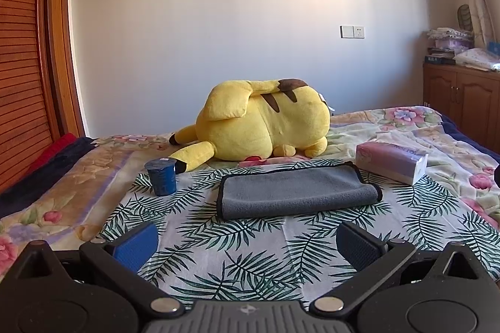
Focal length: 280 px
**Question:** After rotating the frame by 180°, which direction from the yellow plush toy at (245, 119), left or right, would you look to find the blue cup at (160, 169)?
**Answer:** Right

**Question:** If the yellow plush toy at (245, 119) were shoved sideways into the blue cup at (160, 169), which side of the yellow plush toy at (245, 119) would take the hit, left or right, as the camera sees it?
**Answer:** Left

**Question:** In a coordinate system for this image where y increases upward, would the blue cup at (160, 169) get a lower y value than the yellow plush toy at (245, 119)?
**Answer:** Yes

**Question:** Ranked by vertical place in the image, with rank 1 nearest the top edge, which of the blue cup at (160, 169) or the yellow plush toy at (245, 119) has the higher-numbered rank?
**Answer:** The blue cup

